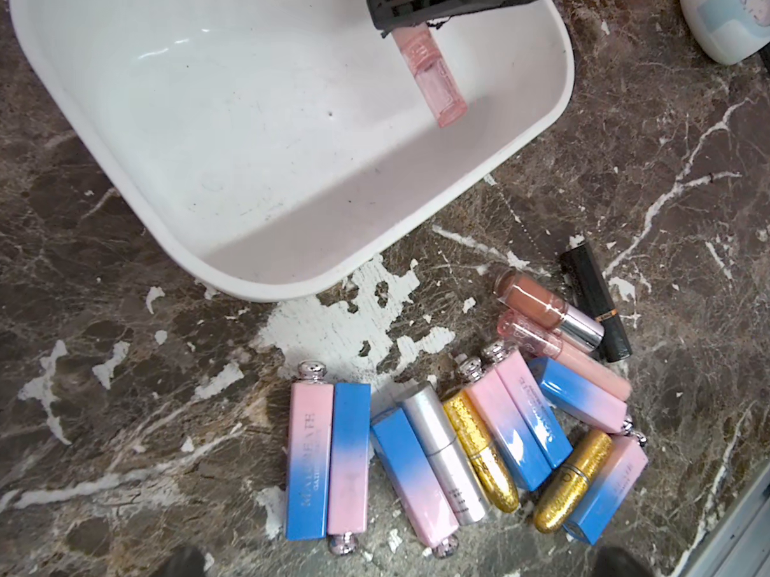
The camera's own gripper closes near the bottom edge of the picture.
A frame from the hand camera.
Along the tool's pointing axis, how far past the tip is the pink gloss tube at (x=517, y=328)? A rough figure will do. 0.18 metres
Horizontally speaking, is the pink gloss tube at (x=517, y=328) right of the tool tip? yep
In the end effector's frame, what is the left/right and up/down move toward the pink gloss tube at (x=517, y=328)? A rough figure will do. 0.08 metres to the right, 0.04 metres down
